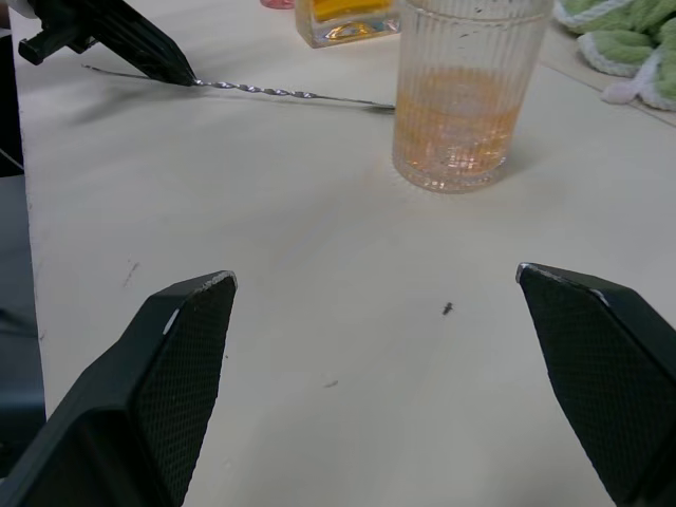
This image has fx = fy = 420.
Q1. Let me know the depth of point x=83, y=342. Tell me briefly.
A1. The z-distance from the camera to point x=83, y=342 is 177 millimeters.

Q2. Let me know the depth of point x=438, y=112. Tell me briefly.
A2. The z-distance from the camera to point x=438, y=112 is 210 millimeters.

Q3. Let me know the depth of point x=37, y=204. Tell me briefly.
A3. The z-distance from the camera to point x=37, y=204 is 238 millimeters.

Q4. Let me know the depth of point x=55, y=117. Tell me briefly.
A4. The z-distance from the camera to point x=55, y=117 is 301 millimeters.

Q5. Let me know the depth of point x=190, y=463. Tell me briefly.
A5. The z-distance from the camera to point x=190, y=463 is 71 millimeters.

